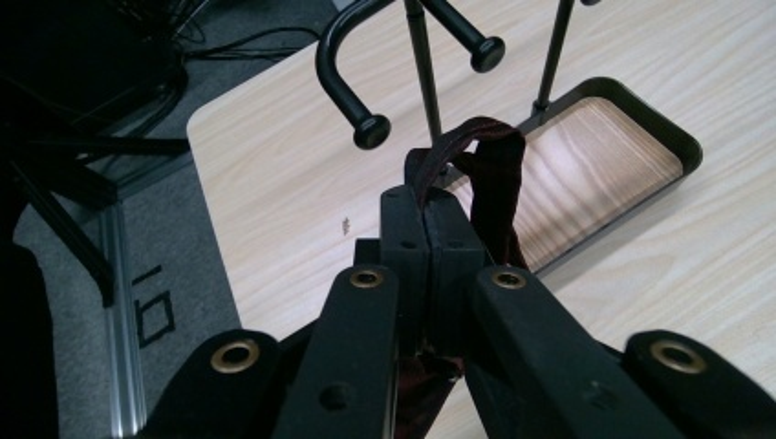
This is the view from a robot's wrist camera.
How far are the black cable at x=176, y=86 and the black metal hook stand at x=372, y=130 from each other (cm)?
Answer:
151.3
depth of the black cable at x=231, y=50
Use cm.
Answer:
142.2
